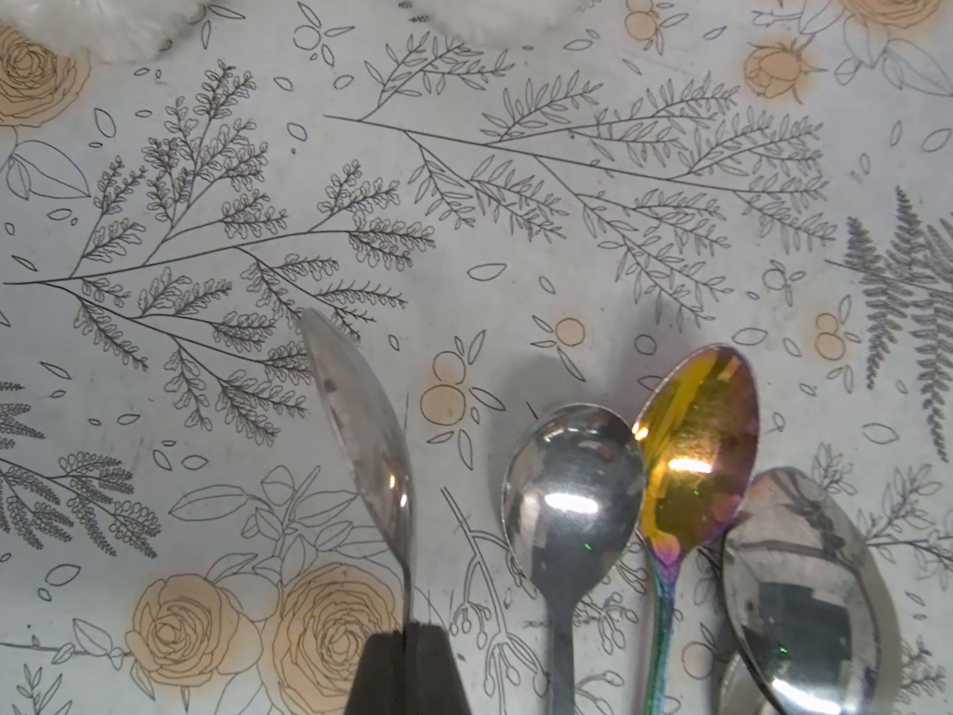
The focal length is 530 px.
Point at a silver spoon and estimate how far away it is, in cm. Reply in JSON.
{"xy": [810, 608], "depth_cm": 14.0}
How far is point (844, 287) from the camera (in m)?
0.160
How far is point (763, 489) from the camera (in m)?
0.149
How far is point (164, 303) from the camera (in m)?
0.150
